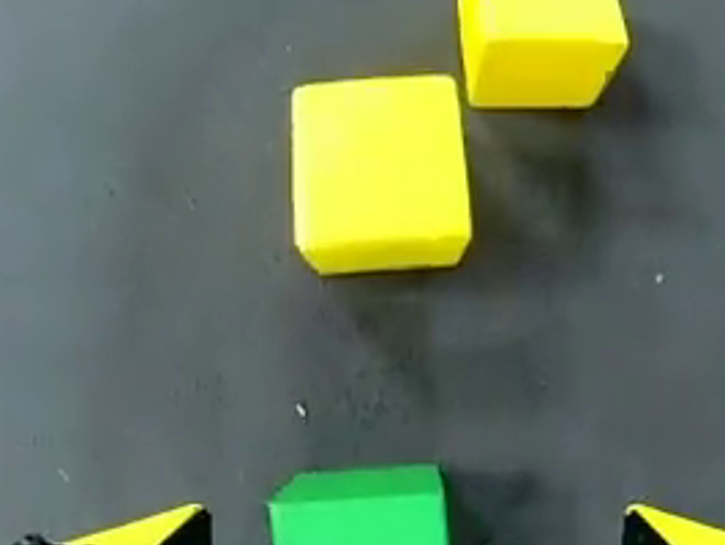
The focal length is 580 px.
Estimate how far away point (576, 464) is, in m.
0.12
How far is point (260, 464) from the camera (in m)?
0.12
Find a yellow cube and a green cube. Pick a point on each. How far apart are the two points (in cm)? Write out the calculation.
Yellow cube: at (380, 167), depth ~ 9.4 cm
Green cube: at (361, 535), depth ~ 9.0 cm
Gap in the image plane ~ 6.1 cm
Depth gap = 9.4 - 9.0 = 0.4 cm
Distance = sqrt(gap in the image plane**2 + depth gap**2) = sqrt(6.1**2 + 0.4**2) = 6.1 cm
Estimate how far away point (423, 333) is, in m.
0.12
